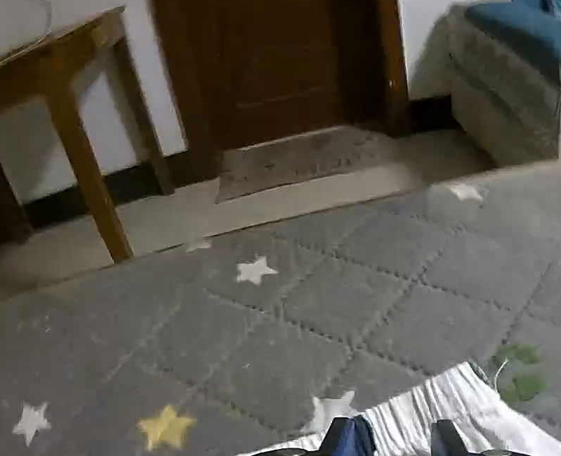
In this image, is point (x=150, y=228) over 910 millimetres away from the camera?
yes
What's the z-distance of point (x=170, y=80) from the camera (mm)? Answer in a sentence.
Point (x=170, y=80) has a depth from the camera of 1931 millimetres.
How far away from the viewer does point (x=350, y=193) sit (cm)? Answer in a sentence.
Point (x=350, y=193) has a depth from the camera of 173.8 centimetres.
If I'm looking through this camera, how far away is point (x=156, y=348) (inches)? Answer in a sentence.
The estimated depth of point (x=156, y=348) from the camera is 9.9 inches.
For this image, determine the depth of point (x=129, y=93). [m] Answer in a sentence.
Along the camera's viewing axis, point (x=129, y=93) is 1.923 metres out.
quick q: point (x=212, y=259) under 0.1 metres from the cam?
no
